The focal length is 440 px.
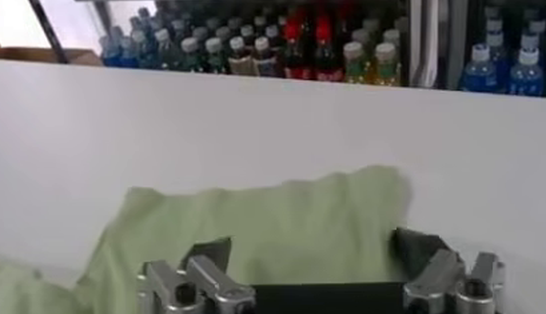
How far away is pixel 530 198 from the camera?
0.226 m

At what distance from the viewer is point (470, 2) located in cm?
87.8

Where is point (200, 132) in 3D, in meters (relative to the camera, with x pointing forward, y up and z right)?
(0.342, 0.018, -0.054)

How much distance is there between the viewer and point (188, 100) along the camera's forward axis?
389 mm

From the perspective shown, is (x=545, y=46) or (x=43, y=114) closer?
(x=43, y=114)

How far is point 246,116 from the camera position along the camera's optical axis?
1.143ft

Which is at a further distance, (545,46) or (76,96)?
(545,46)

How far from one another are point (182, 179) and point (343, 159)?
0.356 ft

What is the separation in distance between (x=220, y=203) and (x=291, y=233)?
0.055 meters

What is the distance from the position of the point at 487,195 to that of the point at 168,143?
22.4cm

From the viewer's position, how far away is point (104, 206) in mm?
297

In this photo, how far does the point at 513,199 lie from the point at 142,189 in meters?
0.224

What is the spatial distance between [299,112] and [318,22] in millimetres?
680

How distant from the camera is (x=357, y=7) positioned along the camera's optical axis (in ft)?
3.311

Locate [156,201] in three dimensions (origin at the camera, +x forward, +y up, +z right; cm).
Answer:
(28.6, -2.8, -7.3)

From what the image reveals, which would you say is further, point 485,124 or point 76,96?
point 76,96

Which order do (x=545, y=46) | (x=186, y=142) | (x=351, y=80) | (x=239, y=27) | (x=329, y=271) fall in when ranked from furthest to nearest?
(x=239, y=27) > (x=351, y=80) > (x=545, y=46) > (x=186, y=142) > (x=329, y=271)

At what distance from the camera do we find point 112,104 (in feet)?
1.350

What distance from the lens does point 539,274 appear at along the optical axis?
0.629 feet

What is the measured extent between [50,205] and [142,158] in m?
0.067

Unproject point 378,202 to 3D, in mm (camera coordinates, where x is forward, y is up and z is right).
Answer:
(243, -25, 59)

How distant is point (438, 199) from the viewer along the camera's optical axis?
0.784 ft

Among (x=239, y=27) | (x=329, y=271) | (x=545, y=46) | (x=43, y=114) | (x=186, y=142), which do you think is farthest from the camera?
(x=239, y=27)
